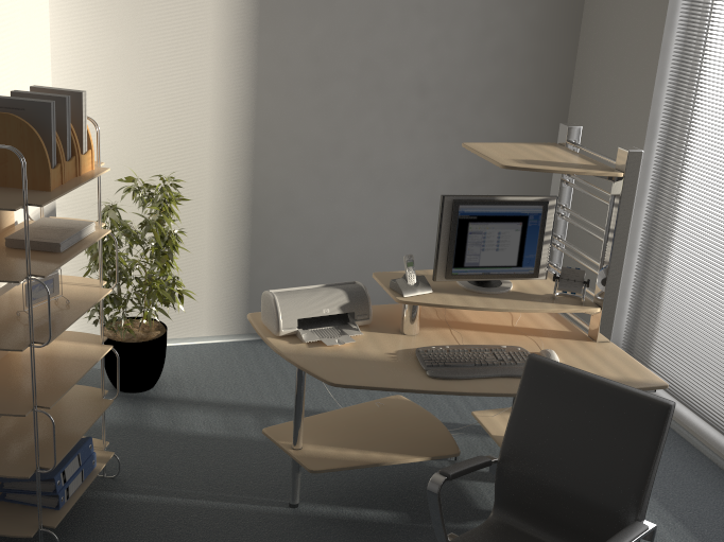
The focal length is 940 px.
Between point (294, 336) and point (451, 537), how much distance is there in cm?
116

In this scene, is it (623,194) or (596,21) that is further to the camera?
(596,21)

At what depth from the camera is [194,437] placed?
4454 millimetres

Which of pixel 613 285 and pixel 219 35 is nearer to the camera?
pixel 613 285

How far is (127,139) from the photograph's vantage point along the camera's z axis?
195 inches

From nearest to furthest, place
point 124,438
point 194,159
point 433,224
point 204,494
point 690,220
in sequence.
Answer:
1. point 204,494
2. point 124,438
3. point 690,220
4. point 194,159
5. point 433,224

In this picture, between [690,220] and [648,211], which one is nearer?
[690,220]

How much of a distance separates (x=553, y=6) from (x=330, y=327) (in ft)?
8.69

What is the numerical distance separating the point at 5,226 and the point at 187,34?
5.58ft

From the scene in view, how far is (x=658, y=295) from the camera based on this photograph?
5086 mm

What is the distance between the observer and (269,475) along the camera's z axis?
165 inches

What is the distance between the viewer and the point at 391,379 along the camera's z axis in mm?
3530

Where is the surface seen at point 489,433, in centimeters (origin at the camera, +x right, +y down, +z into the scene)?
(60, 76, 441)

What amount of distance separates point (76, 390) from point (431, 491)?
1.85m

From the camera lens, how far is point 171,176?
464 cm

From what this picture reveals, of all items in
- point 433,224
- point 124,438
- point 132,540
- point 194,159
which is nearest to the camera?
point 132,540

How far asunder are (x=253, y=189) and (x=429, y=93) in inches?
45.3

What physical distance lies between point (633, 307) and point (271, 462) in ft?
7.50

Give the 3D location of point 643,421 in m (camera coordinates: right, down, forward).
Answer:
(0.85, 0.45, 2.83)

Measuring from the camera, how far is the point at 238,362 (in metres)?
5.25

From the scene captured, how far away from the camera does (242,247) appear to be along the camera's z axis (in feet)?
17.6

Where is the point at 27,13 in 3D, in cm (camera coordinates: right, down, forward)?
(-131, -101, 369)

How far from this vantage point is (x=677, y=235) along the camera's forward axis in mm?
4905
